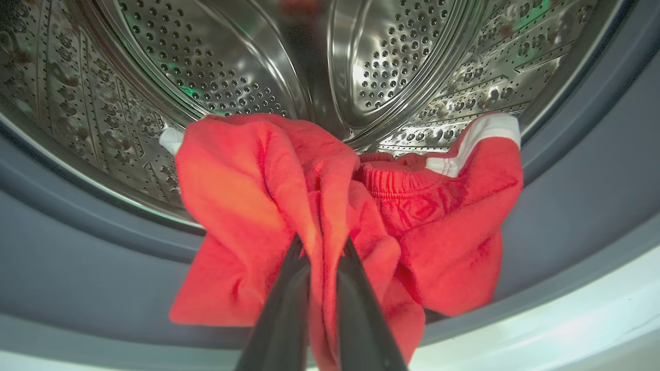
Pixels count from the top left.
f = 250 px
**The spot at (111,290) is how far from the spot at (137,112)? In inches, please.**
Roughly 11.9 inches.

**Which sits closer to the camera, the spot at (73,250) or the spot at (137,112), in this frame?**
The spot at (73,250).

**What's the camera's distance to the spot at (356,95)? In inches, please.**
Roughly 15.8 inches.

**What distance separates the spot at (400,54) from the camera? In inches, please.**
Roughly 14.5 inches.

